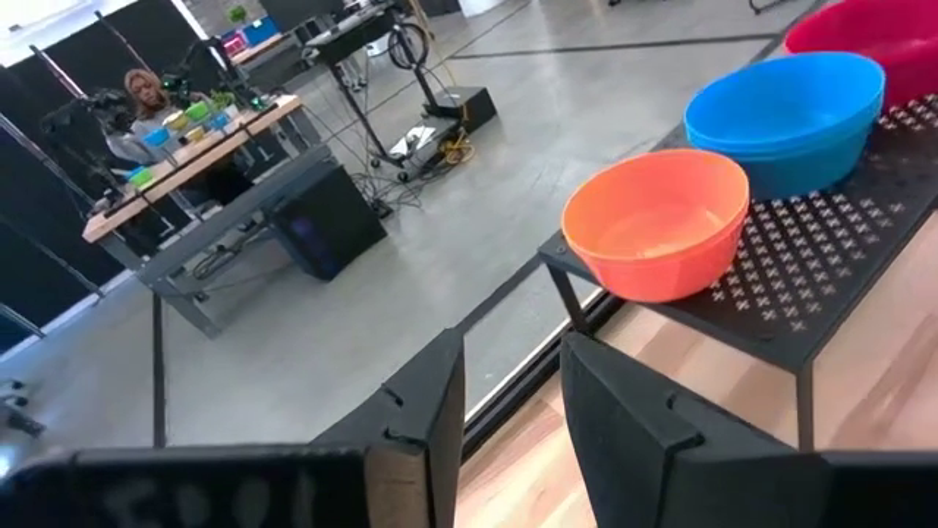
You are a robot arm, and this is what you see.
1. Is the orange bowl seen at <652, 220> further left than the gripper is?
no
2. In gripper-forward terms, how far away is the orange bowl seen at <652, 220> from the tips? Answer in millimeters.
257 millimeters
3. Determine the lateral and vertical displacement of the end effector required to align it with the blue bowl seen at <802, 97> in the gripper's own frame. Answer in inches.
right 9.5 inches, up 2.2 inches
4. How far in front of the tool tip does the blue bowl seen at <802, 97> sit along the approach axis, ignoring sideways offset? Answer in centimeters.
28.8 centimeters
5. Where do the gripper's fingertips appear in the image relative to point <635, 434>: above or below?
above
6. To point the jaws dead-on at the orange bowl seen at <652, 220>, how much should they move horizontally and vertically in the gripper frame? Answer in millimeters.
right 126 millimeters, down 34 millimeters
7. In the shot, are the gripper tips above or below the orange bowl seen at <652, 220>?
below
